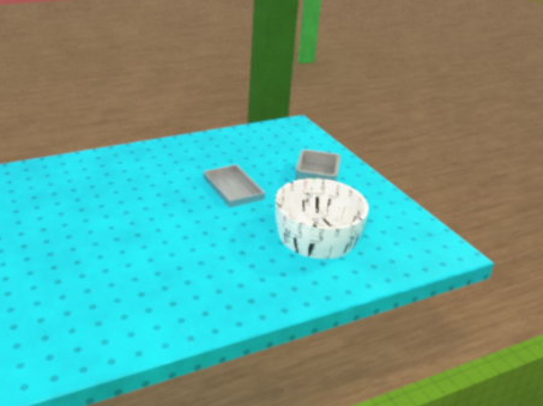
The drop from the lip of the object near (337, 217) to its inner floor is 54 mm.
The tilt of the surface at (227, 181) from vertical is 89°.
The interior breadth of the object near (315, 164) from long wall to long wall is 58 mm.
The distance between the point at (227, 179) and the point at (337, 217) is 199 mm.
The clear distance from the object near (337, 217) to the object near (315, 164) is 66 mm.
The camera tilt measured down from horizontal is 33°.
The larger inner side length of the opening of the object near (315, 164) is 71 mm.
